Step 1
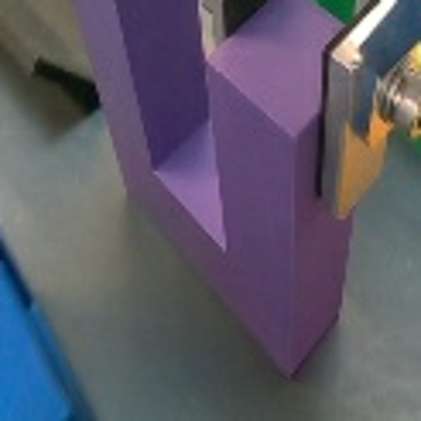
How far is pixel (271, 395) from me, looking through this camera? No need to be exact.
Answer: Approximately 0.19 metres
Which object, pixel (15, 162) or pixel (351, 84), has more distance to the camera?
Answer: Pixel (15, 162)
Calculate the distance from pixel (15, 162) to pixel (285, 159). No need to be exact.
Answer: Approximately 0.17 metres
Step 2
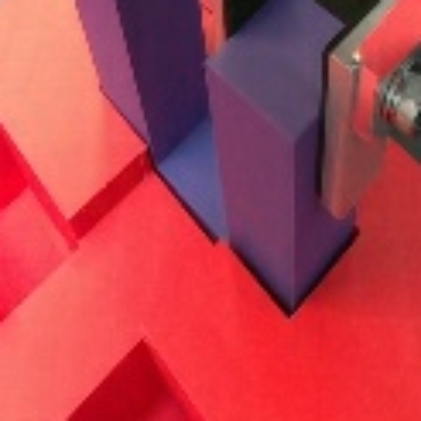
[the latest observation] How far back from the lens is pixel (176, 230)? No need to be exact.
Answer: Approximately 0.19 metres
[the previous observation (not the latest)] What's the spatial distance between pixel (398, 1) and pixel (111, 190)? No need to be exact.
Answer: Approximately 0.16 metres
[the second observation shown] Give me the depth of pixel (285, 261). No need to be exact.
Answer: Approximately 0.16 metres
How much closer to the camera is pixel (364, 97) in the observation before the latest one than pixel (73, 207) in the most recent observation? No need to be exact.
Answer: 0.07 metres
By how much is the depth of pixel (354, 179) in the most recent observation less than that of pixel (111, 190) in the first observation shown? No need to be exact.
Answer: 0.11 metres
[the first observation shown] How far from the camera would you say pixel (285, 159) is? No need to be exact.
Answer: Approximately 0.13 metres
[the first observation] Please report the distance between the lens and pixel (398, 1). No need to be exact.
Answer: Approximately 0.11 metres
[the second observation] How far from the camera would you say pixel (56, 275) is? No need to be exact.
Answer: Approximately 0.19 metres
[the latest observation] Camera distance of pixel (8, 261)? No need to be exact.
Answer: Approximately 0.23 metres
